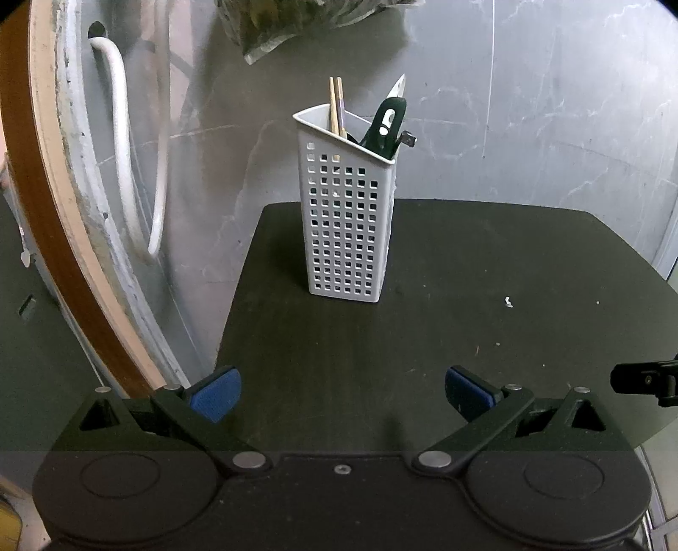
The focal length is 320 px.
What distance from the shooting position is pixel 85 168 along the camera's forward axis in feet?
1.066

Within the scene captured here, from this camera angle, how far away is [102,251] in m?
0.396

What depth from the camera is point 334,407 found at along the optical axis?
21.7cm

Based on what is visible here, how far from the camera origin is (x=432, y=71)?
38.8 cm

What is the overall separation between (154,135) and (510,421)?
0.571 meters

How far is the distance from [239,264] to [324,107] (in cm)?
37.7

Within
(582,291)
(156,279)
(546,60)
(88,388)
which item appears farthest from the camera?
(88,388)

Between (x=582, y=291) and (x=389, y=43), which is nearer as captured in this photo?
(x=582, y=291)

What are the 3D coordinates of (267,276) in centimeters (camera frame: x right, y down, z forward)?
(-8.1, -1.3, 34.0)

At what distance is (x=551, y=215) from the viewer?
498 mm

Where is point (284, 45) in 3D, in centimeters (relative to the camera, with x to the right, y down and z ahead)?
(-8.3, -35.4, 35.4)

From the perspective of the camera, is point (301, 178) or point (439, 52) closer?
point (301, 178)

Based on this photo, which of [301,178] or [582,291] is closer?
[301,178]

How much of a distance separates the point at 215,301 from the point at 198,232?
0.552 feet

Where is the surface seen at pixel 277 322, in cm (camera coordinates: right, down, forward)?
(-5.9, 3.1, 28.5)

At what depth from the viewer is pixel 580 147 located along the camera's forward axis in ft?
1.484

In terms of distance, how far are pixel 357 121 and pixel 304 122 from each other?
0.116 meters

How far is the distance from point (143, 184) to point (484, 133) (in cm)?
60.4

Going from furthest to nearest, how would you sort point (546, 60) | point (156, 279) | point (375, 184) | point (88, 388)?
point (88, 388) > point (156, 279) > point (546, 60) > point (375, 184)

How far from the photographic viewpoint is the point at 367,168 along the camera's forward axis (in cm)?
22.3

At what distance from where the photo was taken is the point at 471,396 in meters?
0.110

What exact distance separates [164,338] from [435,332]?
554 millimetres

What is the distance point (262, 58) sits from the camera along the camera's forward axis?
363 mm
